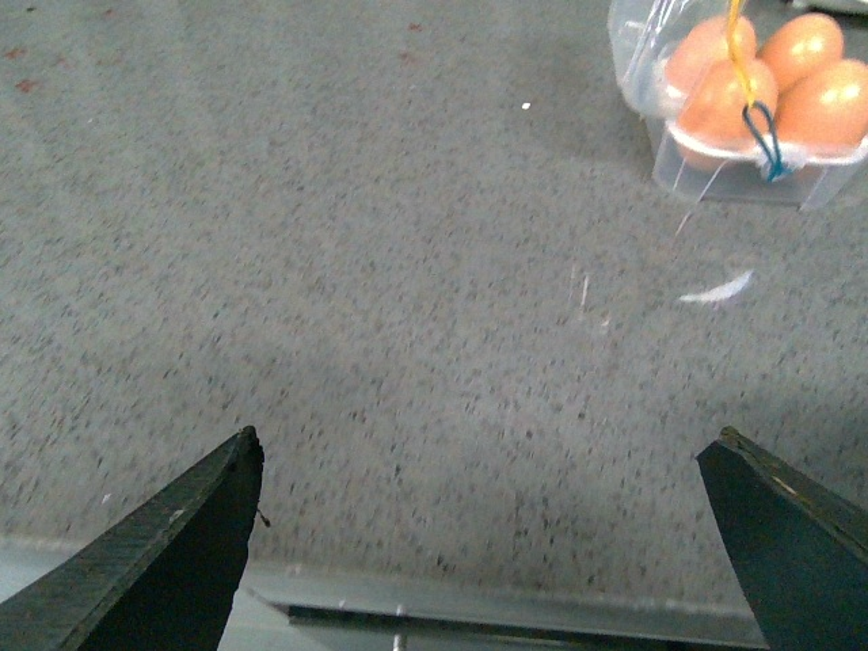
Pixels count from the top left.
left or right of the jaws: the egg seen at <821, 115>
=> right
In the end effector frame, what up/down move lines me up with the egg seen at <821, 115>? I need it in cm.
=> 3.3 centimeters up
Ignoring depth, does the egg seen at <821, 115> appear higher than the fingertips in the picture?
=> yes
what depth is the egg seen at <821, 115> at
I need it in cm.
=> 24.4 centimeters
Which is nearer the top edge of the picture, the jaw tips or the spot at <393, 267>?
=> the spot at <393, 267>
